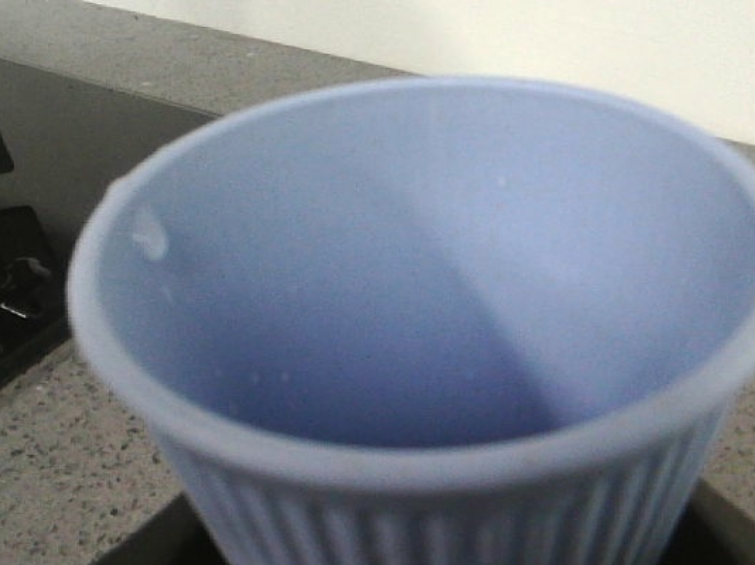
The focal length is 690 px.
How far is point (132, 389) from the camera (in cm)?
6.0
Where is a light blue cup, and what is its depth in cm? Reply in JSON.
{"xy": [433, 331], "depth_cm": 12.1}
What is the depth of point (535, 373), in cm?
12.0
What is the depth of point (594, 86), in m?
0.346
